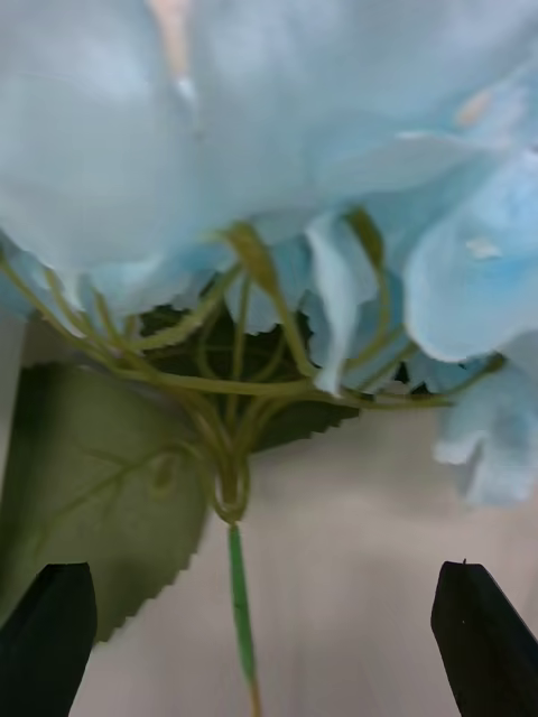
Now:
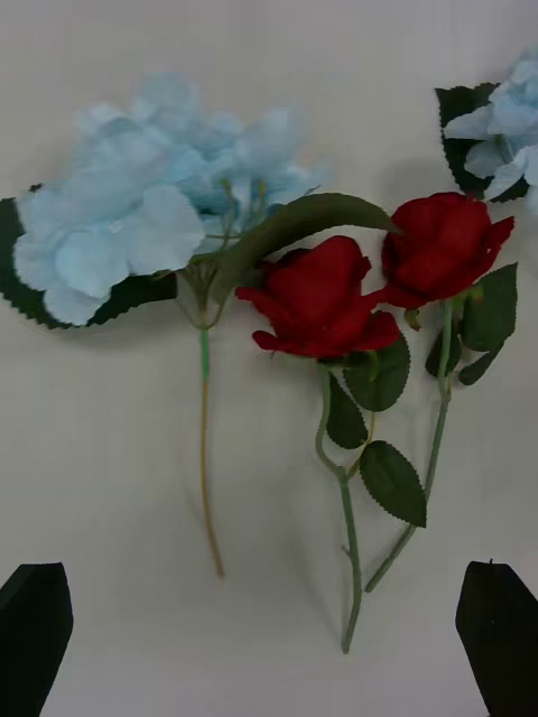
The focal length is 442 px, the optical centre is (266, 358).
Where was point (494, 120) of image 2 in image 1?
out of view
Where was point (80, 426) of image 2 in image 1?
[397, 551]
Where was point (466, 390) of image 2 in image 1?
out of view
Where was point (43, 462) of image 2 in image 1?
[328, 594]
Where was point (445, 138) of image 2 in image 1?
out of view
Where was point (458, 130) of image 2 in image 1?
out of view
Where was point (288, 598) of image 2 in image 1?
out of view
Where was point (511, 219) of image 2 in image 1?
out of view
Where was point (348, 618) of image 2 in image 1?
out of view
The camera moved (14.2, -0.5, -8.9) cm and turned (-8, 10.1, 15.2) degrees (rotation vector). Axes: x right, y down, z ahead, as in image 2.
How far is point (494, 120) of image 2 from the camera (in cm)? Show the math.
Match in image 1: out of view, so can't triangulate
Depth ≈ 30.7 cm
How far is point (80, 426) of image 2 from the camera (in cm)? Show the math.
Match in image 1: (397, 551)
Lens distortion: small
With the camera's turn undone = (397, 551) rotated by (8, -10.1, -15.2) degrees = (346, 448)
Shift in x = 346 - 80 = 266 px
Pixels from centre = 346 - 266 = 80 px
Depth = (focal length × move right - pixels from centre × move ahead) / shift = (442 × 14.2 - 80 × (-8.9)) / 266 = (6276.4 - (-712)) / 266 = 6988.4 / 266 = 26.3 cm
